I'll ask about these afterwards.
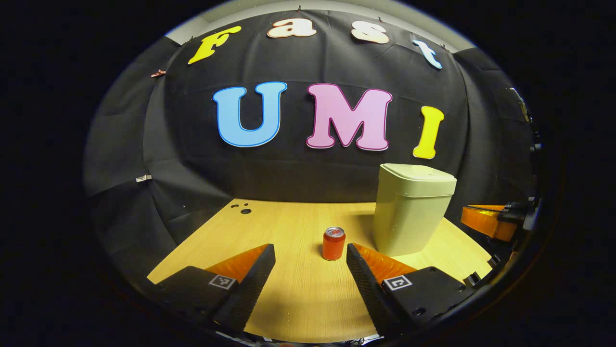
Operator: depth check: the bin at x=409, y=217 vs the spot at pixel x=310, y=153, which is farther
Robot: The spot at pixel x=310, y=153.
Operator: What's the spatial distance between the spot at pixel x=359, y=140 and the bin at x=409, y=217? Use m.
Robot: 0.406 m.
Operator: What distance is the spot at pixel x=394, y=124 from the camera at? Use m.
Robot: 0.541 m.
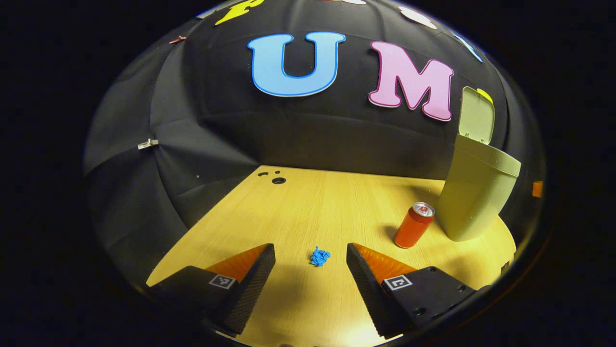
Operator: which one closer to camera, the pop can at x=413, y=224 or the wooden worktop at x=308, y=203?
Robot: The pop can.
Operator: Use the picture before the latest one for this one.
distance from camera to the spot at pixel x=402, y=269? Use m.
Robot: 0.083 m.
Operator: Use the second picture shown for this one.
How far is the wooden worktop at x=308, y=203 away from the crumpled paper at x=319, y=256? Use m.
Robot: 0.200 m.
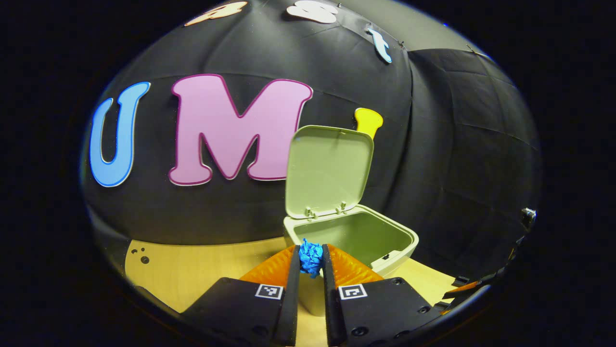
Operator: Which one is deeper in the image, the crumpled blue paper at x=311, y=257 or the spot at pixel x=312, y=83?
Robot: The spot at pixel x=312, y=83.
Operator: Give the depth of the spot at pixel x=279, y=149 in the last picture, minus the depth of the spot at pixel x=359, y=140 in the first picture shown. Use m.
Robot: -0.211 m.
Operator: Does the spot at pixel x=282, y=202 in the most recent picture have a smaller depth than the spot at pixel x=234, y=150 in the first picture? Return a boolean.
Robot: True
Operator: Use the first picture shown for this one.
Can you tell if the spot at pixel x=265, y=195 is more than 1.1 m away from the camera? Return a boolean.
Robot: False
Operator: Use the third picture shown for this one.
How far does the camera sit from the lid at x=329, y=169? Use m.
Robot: 0.280 m.
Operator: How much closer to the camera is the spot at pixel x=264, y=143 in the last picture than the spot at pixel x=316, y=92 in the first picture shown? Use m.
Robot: 0.164 m.
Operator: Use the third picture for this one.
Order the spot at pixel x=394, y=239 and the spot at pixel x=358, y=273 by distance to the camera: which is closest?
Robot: The spot at pixel x=358, y=273.
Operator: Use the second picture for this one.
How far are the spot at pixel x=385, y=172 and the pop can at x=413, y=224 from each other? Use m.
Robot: 0.378 m.
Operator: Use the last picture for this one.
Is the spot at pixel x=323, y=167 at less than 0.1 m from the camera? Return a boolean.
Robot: False
